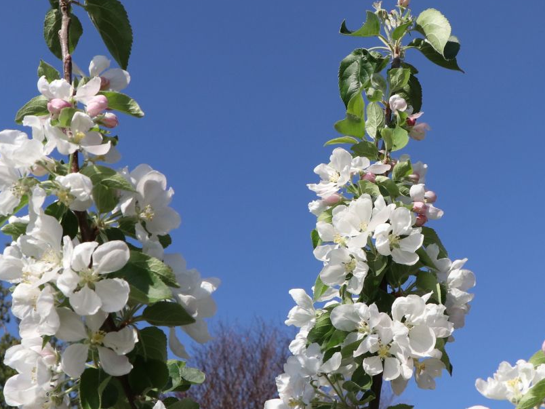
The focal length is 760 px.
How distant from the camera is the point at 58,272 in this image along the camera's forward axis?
1.00 metres

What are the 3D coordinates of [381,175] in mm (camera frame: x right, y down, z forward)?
(260, -69, 1810)

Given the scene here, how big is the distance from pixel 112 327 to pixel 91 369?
83 mm

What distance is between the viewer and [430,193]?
1.76 m

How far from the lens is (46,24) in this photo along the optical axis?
1380mm

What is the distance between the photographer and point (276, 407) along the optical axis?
1.55 metres

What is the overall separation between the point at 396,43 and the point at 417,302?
0.79m

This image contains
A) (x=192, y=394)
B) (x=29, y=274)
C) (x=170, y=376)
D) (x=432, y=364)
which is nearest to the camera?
(x=29, y=274)

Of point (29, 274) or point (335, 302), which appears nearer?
point (29, 274)

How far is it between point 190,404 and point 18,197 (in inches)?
17.8

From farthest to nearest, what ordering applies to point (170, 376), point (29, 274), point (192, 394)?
point (192, 394) → point (170, 376) → point (29, 274)

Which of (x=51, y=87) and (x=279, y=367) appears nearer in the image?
(x=51, y=87)

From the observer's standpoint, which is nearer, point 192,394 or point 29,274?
point 29,274

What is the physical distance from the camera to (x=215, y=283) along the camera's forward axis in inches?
45.4

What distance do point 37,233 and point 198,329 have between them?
0.26 m

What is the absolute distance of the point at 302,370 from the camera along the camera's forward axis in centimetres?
154

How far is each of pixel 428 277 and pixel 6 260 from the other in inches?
36.5

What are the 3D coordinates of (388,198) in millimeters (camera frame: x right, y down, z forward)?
(271, -14, 1776)

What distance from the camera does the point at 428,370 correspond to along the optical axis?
4.97ft

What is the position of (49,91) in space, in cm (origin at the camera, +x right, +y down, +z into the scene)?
(-34, -17, 119)

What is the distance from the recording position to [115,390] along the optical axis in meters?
1.07

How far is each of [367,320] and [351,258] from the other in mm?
178

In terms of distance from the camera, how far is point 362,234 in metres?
1.58
